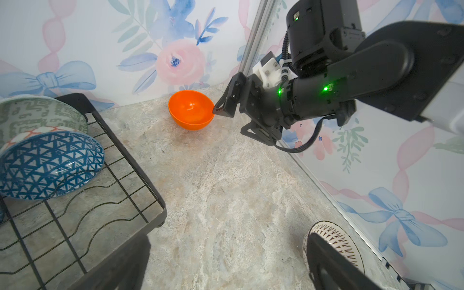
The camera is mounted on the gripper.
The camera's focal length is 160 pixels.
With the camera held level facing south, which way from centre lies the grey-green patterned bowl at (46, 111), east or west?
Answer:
East
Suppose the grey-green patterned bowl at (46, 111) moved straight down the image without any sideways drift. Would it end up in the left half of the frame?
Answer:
Yes
